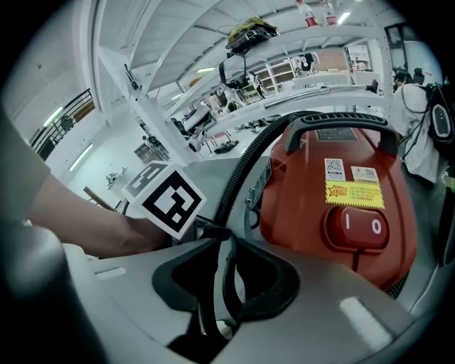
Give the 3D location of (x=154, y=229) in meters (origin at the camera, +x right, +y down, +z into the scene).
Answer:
(-0.091, 0.056, 0.115)

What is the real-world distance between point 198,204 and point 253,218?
0.103 meters

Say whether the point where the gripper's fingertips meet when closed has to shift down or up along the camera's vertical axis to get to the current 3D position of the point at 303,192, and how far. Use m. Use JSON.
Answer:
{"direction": "up", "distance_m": 0.045}

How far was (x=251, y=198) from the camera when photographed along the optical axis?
22.2 centimetres

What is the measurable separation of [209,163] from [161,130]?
78.3 cm

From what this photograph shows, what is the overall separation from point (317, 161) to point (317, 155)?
1.0 cm

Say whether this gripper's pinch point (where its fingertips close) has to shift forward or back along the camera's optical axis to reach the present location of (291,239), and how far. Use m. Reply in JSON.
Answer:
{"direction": "back", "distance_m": 0.028}

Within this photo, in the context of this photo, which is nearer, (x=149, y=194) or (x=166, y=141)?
(x=149, y=194)

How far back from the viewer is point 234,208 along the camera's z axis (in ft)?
2.169

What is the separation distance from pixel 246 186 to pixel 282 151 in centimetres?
59.9

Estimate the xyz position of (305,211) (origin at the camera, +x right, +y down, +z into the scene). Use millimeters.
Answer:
(70, 24, 83)

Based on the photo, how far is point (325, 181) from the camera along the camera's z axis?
84 mm

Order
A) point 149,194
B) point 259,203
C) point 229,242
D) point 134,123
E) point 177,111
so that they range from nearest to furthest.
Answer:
1. point 149,194
2. point 259,203
3. point 229,242
4. point 177,111
5. point 134,123

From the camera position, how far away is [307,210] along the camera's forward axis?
8.1 cm

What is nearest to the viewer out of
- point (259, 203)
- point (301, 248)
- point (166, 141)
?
point (301, 248)

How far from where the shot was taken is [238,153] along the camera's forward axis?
131.5 centimetres

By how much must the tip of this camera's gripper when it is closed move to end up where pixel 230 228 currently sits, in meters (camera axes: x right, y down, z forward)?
(0.027, 0.188, 0.471)

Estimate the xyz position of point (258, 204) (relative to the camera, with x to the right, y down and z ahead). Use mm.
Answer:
(54, 34, 178)

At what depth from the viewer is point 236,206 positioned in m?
0.656

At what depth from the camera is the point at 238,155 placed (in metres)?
1.276

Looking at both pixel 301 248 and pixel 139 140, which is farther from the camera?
pixel 139 140

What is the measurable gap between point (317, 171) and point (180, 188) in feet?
0.502

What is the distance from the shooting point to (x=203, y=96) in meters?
1.200

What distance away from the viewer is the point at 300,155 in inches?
4.59

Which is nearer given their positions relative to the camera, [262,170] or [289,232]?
[289,232]

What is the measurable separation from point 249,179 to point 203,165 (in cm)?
73.7

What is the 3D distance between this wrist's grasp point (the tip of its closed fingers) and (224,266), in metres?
0.476
